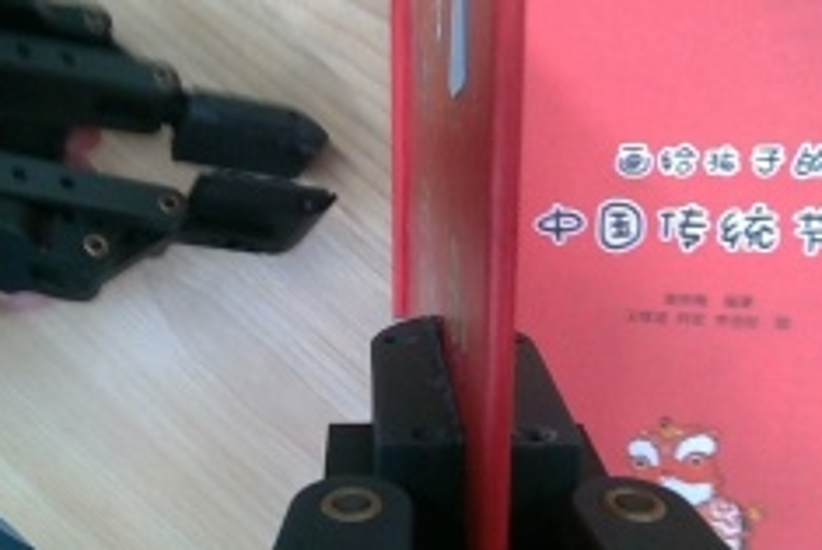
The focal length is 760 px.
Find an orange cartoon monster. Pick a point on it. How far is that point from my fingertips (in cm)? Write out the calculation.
Where the fingertips would meet: at (443, 380), depth ≈ 11.2 cm
Orange cartoon monster: at (676, 450), depth ≈ 23.0 cm
Forward = object depth - fingertip depth = 23.0 - 11.2 = 11.8 cm
Right of the fingertips ≈ 8.0 cm
Down from the fingertips ≈ 2.8 cm
Distance = √(forward² + right² + down²) = √(11.8² + 8.0² + 2.8²) = 14.5 cm
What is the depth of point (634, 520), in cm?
6.9
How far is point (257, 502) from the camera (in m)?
0.275
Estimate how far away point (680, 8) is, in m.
0.202
